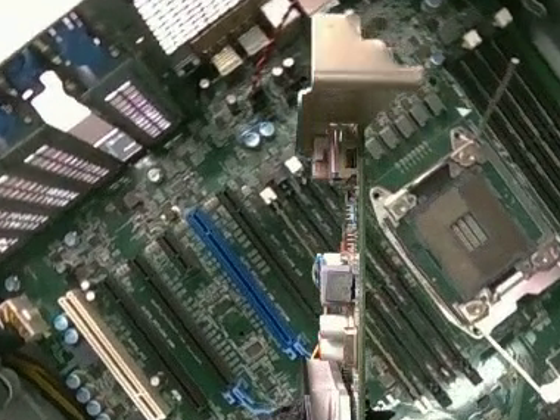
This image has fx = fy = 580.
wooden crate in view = No.
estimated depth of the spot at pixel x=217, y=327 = 32 cm.
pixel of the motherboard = x=270, y=196
